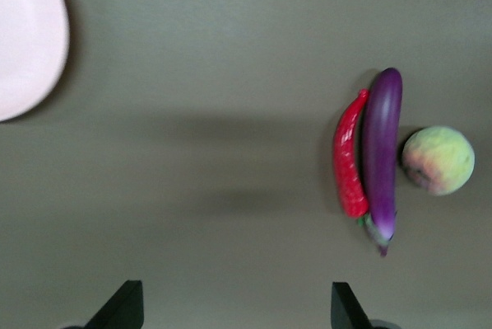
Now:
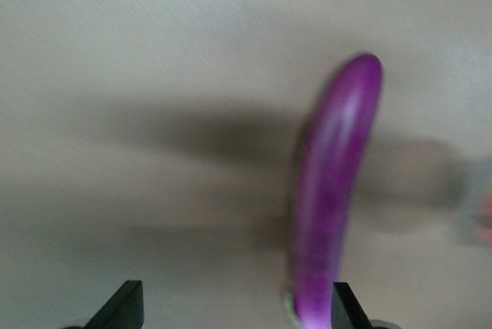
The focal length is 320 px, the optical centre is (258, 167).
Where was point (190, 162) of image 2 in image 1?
[304, 133]
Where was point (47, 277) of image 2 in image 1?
[229, 212]
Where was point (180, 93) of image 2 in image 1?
[296, 94]
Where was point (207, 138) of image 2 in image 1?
[312, 117]
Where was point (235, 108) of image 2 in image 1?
[326, 98]
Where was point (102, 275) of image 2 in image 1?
[258, 207]
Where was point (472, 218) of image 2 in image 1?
[477, 144]
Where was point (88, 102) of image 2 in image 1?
[249, 107]
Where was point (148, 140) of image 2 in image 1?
[281, 123]
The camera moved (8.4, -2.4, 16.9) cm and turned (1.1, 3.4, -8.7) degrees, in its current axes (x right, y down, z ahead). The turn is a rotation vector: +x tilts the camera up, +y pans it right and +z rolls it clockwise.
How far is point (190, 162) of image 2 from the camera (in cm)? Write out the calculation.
Match in image 1: (304, 133)
Lens distortion: small
Corrected for the turn = (304, 133) rotated by (-1.1, -3.4, 8.7) degrees = (289, 145)
Disparity in x = 289 - 190 = 99 px
Pixels from centre = 289 - 258 = 31 px
Depth = (focal length * move right - pixels from centre * move ahead) / disparity = (320 * 8.4 - 31 * 16.9) / 99 = (2688 - 523.9) / 99 = 2164.1 / 99 = 21.9 cm
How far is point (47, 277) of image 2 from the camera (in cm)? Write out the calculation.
Match in image 1: (229, 212)
Lens distortion: small
Corrected for the turn = (229, 212) rotated by (-1.1, -3.4, 8.7) degrees = (203, 212)
Disparity in x = 203 - 47 = 156 px
Pixels from centre = 203 - 258 = -55 px
Depth = (focal length * move right - pixels from centre * move ahead) / disparity = (320 * 8.4 - (-55) * 16.9) / 156 = (2688 - (-929.5)) / 156 = 3617.5 / 156 = 23.2 cm
